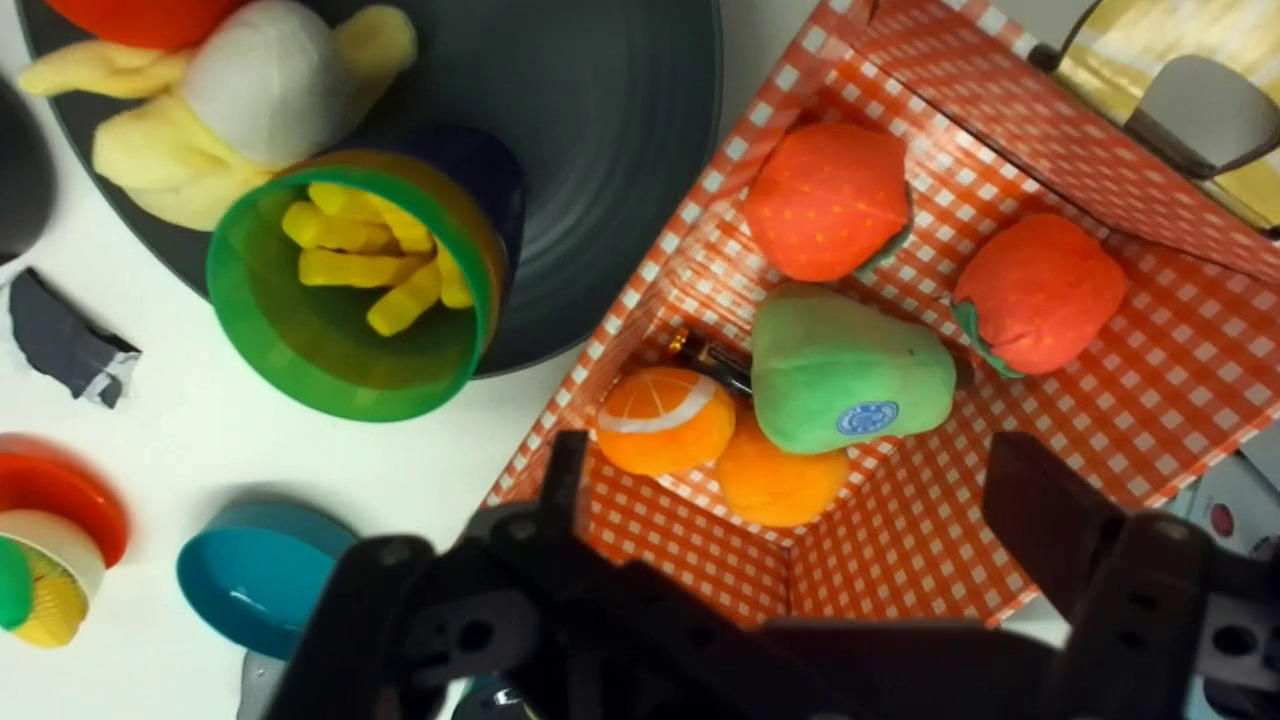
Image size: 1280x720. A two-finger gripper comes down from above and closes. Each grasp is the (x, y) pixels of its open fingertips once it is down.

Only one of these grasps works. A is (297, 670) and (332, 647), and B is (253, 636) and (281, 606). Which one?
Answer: B

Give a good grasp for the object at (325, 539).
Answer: [[176, 531], [249, 558]]

